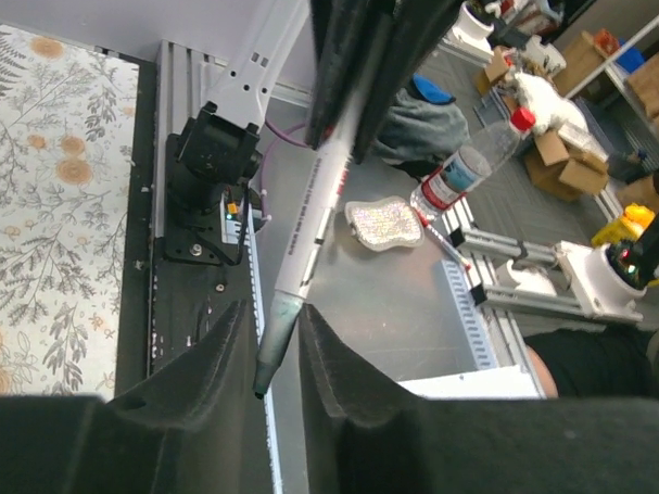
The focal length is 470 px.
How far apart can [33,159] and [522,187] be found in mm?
3107

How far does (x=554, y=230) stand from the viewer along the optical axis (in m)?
3.044

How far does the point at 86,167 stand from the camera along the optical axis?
1.744ft

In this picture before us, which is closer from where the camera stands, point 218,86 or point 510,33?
point 218,86

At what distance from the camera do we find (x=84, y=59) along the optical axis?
24.42 inches

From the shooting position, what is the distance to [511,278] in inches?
33.45

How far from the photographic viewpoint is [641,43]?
3988 mm

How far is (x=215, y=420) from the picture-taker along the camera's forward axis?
72 mm

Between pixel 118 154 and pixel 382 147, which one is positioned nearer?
pixel 118 154

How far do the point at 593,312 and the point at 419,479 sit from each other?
976 mm

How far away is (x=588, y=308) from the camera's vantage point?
35.15 inches

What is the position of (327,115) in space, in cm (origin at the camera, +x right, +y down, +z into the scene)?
(-0.1, -3.8, 13.7)

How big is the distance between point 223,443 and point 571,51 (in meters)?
4.878

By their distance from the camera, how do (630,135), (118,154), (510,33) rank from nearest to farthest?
(118,154) < (510,33) < (630,135)

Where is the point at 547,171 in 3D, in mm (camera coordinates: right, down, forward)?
(1411, -495, 3194)

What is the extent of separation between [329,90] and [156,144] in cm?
53.7

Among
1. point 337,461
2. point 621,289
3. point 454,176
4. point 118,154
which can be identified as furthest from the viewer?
point 621,289

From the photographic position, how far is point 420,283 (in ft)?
2.411

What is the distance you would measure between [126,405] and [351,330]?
0.556 m

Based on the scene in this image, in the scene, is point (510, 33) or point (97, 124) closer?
point (97, 124)

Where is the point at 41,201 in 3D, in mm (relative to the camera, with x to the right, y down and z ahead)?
(-315, -50, 478)

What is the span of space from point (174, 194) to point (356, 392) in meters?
0.519

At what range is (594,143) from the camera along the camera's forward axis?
3318 mm
